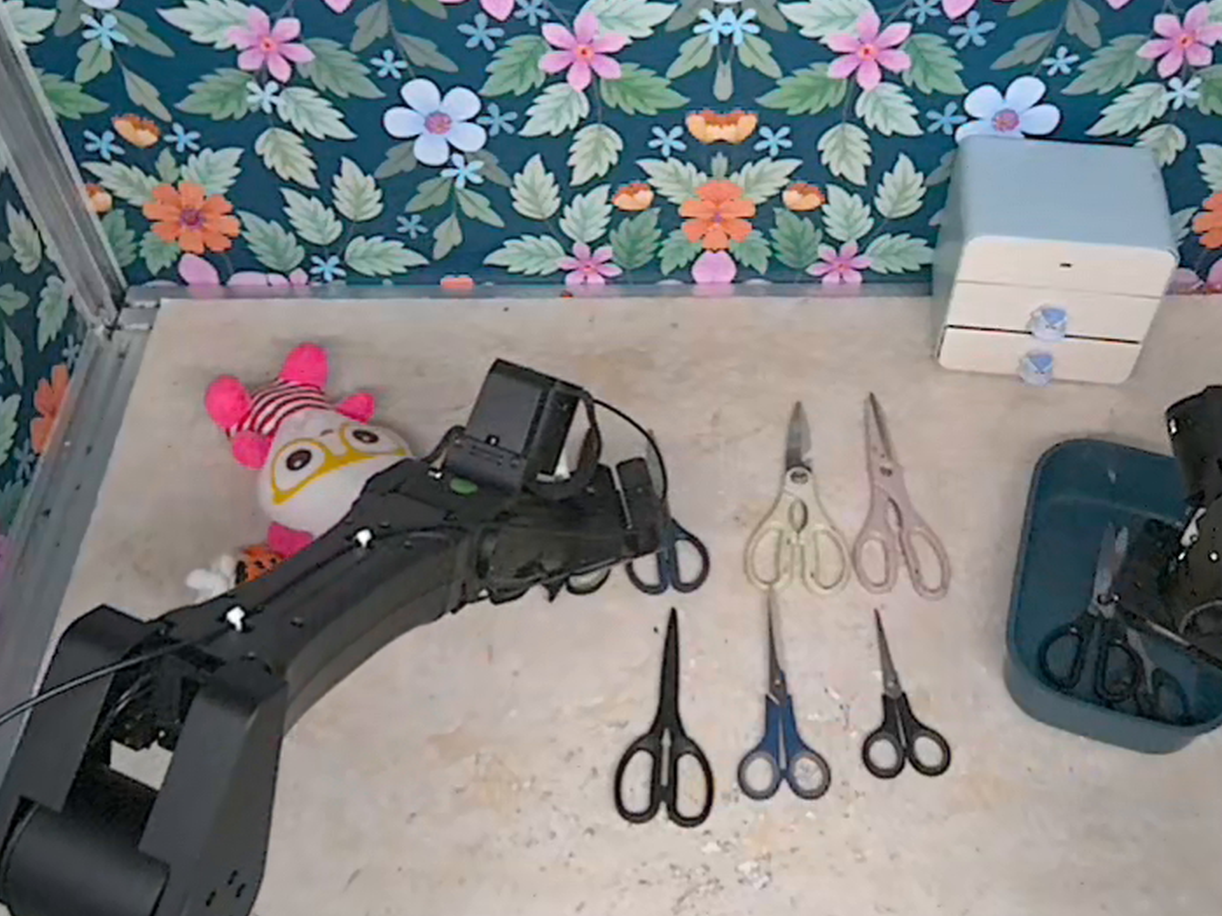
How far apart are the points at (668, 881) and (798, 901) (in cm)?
8.9
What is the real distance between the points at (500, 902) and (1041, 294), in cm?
65.8
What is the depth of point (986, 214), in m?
1.080
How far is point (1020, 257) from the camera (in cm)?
106.7
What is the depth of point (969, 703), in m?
0.961
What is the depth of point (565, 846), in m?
0.893
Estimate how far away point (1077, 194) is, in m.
1.095
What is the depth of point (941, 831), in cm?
90.1
